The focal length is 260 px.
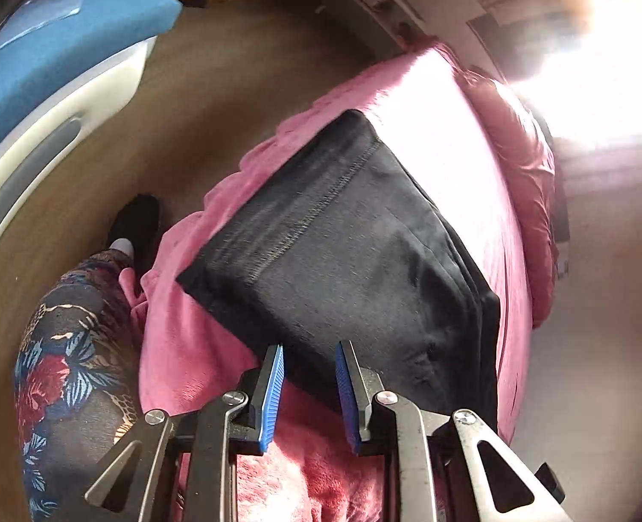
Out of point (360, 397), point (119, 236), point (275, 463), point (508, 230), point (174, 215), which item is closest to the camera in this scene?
point (360, 397)

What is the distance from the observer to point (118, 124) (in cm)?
43.1

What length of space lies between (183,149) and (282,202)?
571mm

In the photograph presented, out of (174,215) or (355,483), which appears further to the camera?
(174,215)

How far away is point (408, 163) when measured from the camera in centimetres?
26.5

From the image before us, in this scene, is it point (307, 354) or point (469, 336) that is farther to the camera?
point (469, 336)

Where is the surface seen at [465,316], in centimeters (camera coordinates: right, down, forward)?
(15.2, 5.6, 24.4)

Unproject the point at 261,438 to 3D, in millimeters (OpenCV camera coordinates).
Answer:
(-16, 48, 59)

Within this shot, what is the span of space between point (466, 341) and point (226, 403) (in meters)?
0.262

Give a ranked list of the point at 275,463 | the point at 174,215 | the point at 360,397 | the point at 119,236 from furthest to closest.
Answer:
the point at 174,215 → the point at 119,236 → the point at 275,463 → the point at 360,397

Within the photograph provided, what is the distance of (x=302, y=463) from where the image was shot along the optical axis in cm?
12.9

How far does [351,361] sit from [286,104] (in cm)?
89.5

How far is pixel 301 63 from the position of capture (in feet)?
2.800

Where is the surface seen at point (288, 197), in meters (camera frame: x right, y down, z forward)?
(-0.018, -0.035, 0.144)

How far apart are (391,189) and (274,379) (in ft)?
0.567

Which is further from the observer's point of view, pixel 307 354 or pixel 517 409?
pixel 517 409

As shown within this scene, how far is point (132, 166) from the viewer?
46.7cm

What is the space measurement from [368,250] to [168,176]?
555mm

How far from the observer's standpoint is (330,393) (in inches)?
5.36

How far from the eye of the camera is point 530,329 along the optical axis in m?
1.205

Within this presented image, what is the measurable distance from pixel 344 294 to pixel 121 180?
1.916 feet

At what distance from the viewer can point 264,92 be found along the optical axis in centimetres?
72.1

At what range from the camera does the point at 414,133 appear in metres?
0.298
